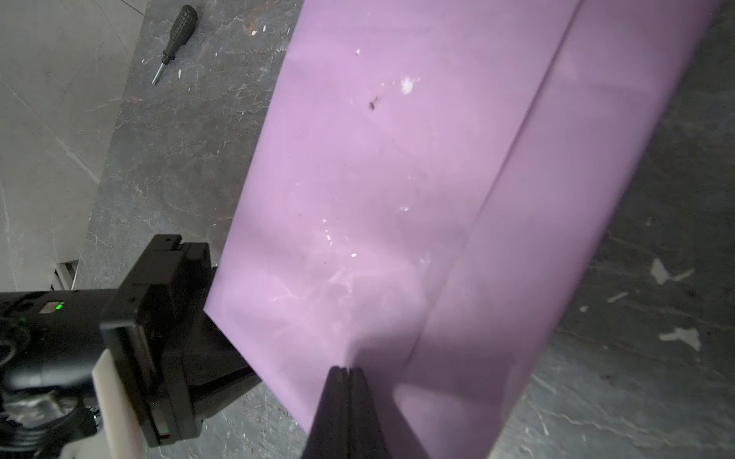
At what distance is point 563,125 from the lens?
7.3 cm

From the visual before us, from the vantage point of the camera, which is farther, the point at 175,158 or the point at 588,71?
the point at 175,158

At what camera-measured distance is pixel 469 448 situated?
8.0 centimetres

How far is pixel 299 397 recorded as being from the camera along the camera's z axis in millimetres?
102

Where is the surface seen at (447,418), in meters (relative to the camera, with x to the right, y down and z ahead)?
(0.023, 0.052, 0.081)

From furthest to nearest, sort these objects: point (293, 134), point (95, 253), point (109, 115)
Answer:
point (109, 115), point (95, 253), point (293, 134)

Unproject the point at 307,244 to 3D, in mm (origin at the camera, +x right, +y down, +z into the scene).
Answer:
(-24, 6, 104)

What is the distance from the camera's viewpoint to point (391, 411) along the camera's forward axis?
85 millimetres

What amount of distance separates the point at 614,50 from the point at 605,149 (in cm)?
2.2

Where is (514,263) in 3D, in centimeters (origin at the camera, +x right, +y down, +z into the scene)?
(4.0, 0.9, 7.7)

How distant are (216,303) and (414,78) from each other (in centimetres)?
12.6

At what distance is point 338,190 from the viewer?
0.101 meters

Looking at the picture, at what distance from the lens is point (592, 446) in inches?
5.04

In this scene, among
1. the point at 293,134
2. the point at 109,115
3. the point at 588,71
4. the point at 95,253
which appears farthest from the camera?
the point at 109,115

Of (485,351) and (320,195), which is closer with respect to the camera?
(485,351)

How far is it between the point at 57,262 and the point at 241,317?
0.616m

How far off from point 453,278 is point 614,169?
0.046m

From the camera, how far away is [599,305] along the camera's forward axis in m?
0.130

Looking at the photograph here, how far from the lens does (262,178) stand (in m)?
0.119

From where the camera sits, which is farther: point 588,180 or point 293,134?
point 293,134

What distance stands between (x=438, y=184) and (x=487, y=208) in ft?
0.051

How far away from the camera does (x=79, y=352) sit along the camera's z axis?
11.7 centimetres

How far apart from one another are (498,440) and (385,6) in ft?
0.626
